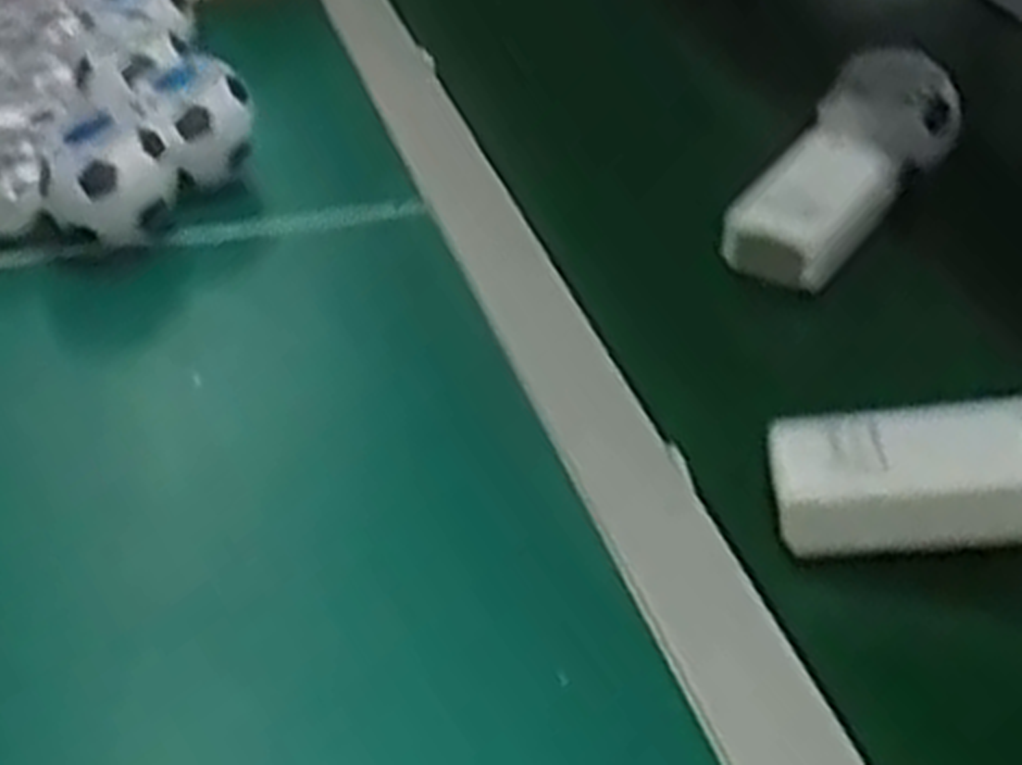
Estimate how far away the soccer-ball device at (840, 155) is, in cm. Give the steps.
Endpoints: (934, 61), (758, 280)
Real span ≈ 13.2 cm
Apparent span = √((934 - 758)² + (280 - 61)²) = 281 px
Focal length ≈ 1600 px
Depth = focal length · real span / apparent span = 1600 · 13.2 / 281 = 75.2 cm
